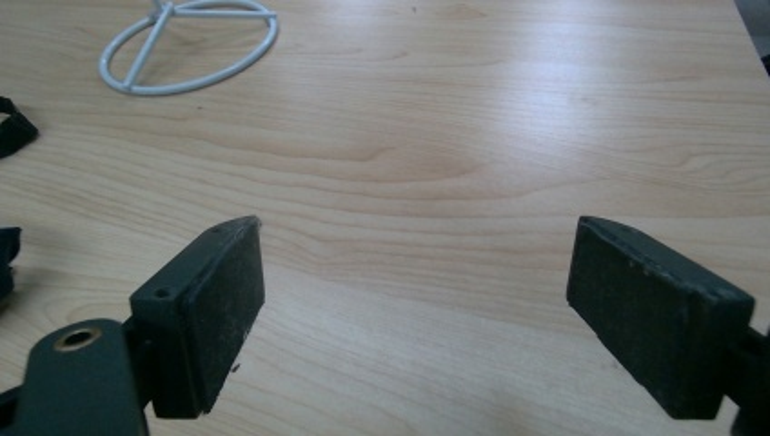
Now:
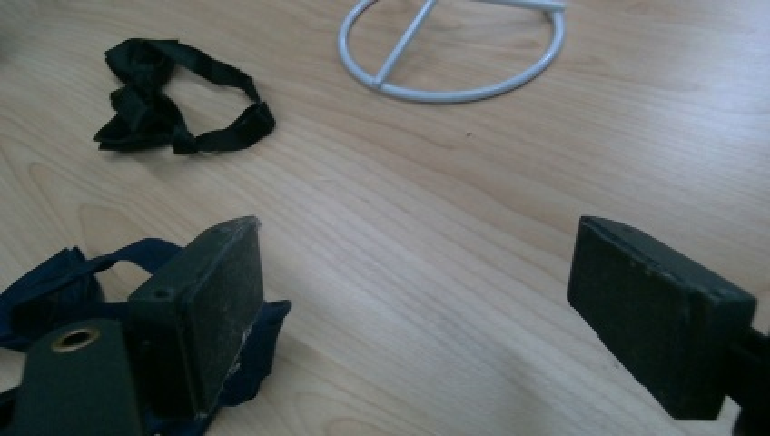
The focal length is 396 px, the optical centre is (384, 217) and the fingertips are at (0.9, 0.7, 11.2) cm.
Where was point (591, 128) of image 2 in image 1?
[289, 86]
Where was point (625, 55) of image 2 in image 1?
[318, 39]
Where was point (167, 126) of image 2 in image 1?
out of view
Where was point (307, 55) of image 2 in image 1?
[73, 79]
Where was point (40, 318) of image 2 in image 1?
out of view
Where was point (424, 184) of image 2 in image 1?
[162, 146]
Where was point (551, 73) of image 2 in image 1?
[264, 58]
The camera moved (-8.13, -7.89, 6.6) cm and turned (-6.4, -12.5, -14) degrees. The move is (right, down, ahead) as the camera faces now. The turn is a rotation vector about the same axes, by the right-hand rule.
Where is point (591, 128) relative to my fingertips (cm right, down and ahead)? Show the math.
In image 1: (289, 86)
Lens distortion: small
With the camera's turn undone = (289, 86) rotated by (6.4, 12.5, 14) degrees = (415, 29)
Shift in x = 415 − 591 = -176 px
Pixels from centre = 415 − 384 = 31 px
Depth = (focal length × move right − pixels from centre × move ahead) ÷ shift = (396 × (-8.13) − 31 × 6.6) ÷ (-176) = (-3219.48 − 204.6) ÷ (-176) = -3424.08 ÷ (-176) = 19.5 cm
Right of the camera = (x − centre x) × depth ÷ focal length = (591 − 384) × 19.5 ÷ 396 = 10.2 cm
Down from the camera = (y − centre y) × depth ÷ focal length = (128 − 217) × 19.5 ÷ 396 = -4.4 cm
Offset = (right, down, depth) − fingertips = (10.2, -4.4, 19.5) − (0.9, 0.7, 11.2) = (9.3, -5.1, 8.3) cm
Would closing now pinch that exact spot? no
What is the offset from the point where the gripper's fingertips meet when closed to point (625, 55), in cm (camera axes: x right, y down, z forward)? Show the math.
In image 1: (318, 39)
Lens distortion: small
With the camera's turn undone = (318, 39) rotated by (6.4, 12.5, 14) degrees = (456, -18)
Shift in x = 456 − 625 = -169 px
Pixels from centre = 456 − 384 = 72 px
Depth = (focal length × move right − pixels from centre × move ahead) ÷ shift = (396 × (-8.13) − 72 × 6.6) ÷ (-169) = (-3219.48 − 475.2) ÷ (-169) = -3694.68 ÷ (-169) = 21.9 cm
Right of the camera ≈ 13.5 cm
Down from the camera ≈ -9.1 cm
Offset = (right, down, depth) − fingertips = (13.5, -9.1, 21.9) − (0.9, 0.7, 11.2) = (12.6, -9.8, 10.7) cm
Would closing now pinch that exact spot? no
